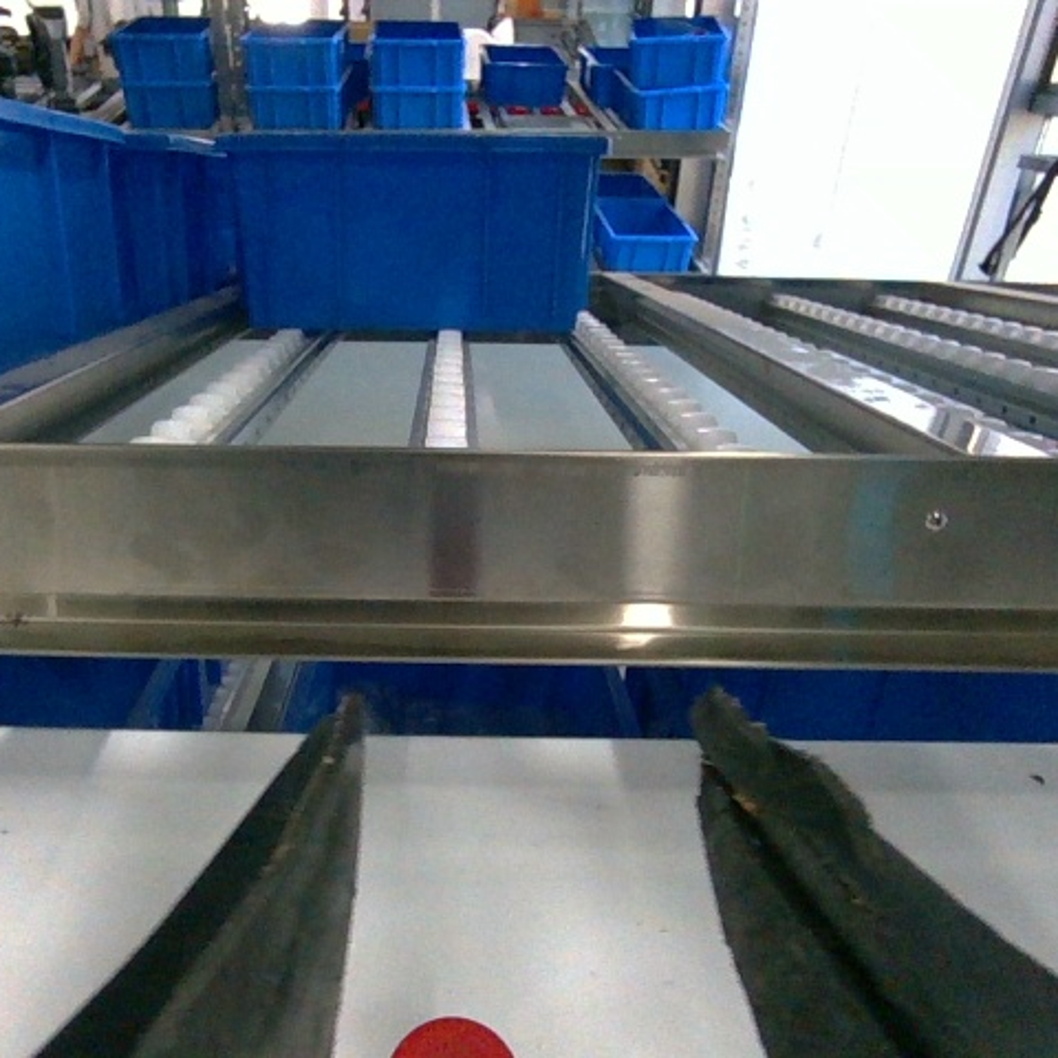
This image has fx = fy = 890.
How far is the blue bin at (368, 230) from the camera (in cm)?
81.8
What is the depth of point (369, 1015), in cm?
33.2
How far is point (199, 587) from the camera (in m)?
0.371
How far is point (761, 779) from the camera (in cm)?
8.2
